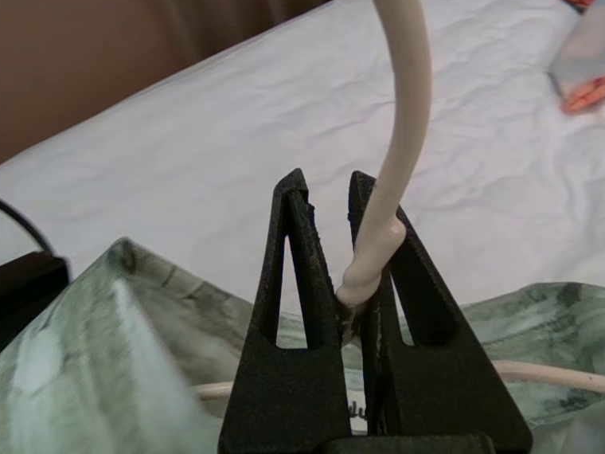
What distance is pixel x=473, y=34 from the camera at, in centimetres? About 74.8 cm from the camera.
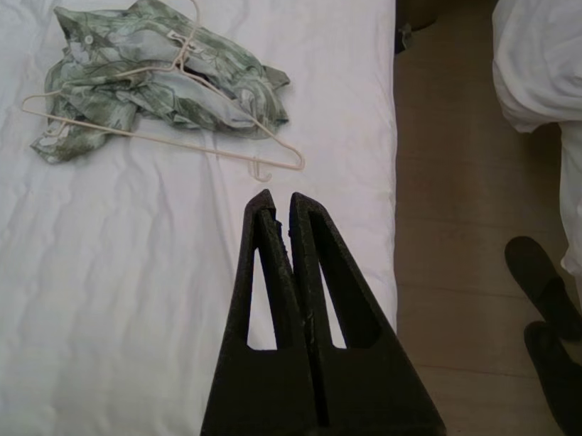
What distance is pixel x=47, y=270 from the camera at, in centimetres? About 53.6 cm from the camera.
